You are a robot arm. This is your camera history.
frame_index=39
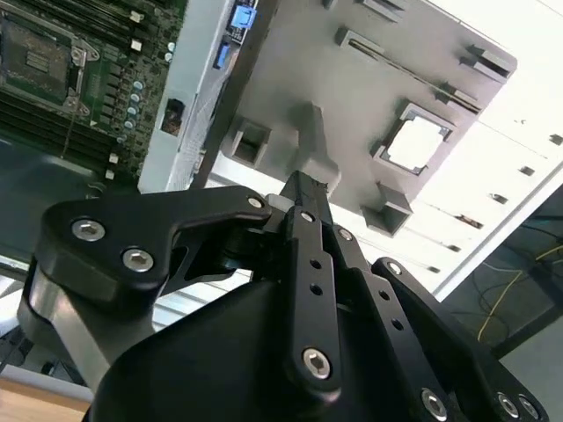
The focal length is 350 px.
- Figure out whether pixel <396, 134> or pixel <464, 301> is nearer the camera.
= pixel <396, 134>
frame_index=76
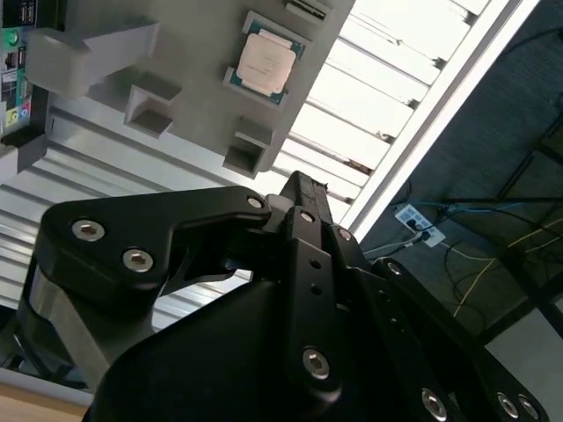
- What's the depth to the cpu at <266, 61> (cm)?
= 29.4
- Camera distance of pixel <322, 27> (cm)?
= 29.0
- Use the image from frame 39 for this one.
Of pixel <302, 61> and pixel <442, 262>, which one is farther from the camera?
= pixel <442, 262>
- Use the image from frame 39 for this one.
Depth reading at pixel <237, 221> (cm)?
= 10.4
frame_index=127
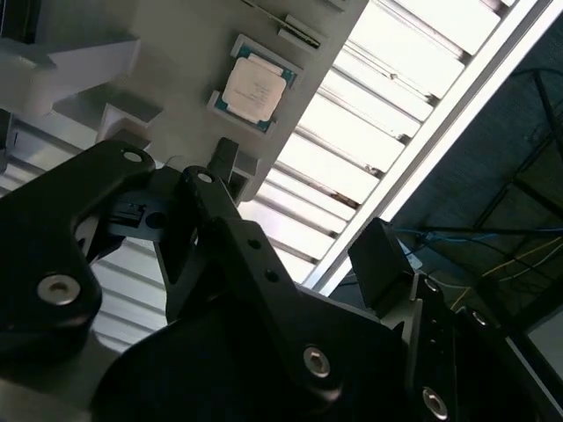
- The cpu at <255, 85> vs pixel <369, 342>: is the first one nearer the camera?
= No.
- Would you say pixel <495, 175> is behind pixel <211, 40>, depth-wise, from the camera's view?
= Yes.
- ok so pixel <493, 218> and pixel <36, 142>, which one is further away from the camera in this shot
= pixel <493, 218>
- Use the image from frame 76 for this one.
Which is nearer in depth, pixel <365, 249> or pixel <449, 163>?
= pixel <449, 163>
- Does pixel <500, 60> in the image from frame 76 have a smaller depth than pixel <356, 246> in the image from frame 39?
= No.
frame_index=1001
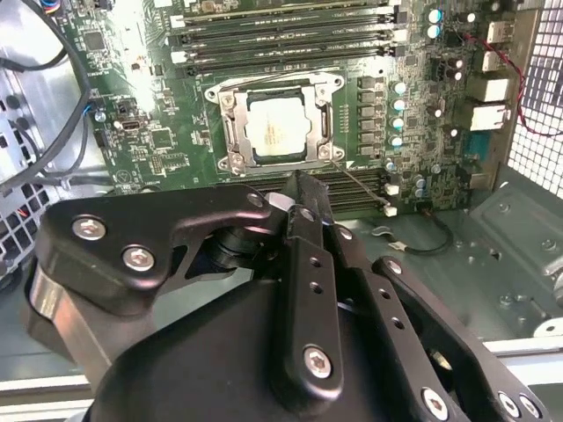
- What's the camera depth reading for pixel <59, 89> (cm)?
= 27.3
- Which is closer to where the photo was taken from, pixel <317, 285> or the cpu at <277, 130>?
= pixel <317, 285>
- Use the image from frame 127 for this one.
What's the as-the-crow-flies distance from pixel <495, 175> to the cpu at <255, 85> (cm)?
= 120.3
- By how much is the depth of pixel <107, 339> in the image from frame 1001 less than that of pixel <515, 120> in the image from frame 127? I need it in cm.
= 105.1
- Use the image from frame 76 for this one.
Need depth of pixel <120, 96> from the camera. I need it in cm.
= 32.9
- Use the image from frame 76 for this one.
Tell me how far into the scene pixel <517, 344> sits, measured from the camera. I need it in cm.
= 154.9
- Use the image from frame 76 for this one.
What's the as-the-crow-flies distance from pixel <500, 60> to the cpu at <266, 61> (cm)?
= 106.2
